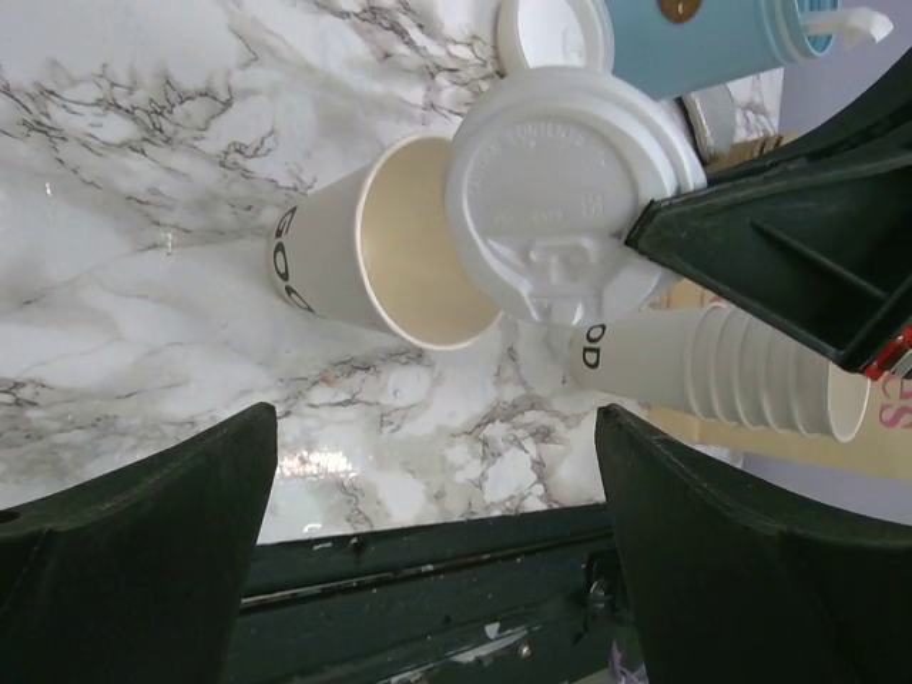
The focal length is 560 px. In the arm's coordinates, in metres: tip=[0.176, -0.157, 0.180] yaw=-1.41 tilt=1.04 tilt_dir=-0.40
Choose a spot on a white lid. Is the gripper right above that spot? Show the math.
White lid: pixel (539, 32)
Where the gripper would land: (212, 373)
Gap right in the image ≈ 0.205 m
Gap up in the image ≈ 0.220 m
Image right, in the arm's axes = (cos(yaw), sin(yaw)) = (cos(-1.41), sin(-1.41)) = (0.160, -0.987)
Image up, in the arm's axes = (-sin(yaw), cos(yaw)) = (0.987, 0.160)
Move = gap right × image right + gap up × image up = 0.205 × (0.160, -0.987) + 0.220 × (0.987, 0.160) = (0.250, -0.167) m
Goal = tip + move = (0.176, -0.157) + (0.250, -0.167) = (0.426, -0.324) m
Length of the move = √(0.250² + (-0.167)²) = 0.301 m
Lined up (within 0.02 m)? 0.301 ≥ 0.02, so no
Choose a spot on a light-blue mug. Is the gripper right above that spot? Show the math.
Light-blue mug: pixel (736, 39)
Where the gripper would land: (212, 373)
Gap right in the image ≈ 0.318 m
Gap up in the image ≈ 0.222 m
Image right, in the arm's axes = (cos(yaw), sin(yaw)) = (cos(-1.41), sin(-1.41)) = (0.160, -0.987)
Image up, in the arm's axes = (-sin(yaw), cos(yaw)) = (0.987, 0.160)
Move = gap right × image right + gap up × image up = 0.318 × (0.160, -0.987) + 0.222 × (0.987, 0.160) = (0.270, -0.278) m
Goal = tip + move = (0.176, -0.157) + (0.270, -0.278) = (0.446, -0.435) m
Length of the move = √(0.270² + (-0.278)²) = 0.388 m
Lined up (within 0.02 m)? 0.388 ≥ 0.02, so no
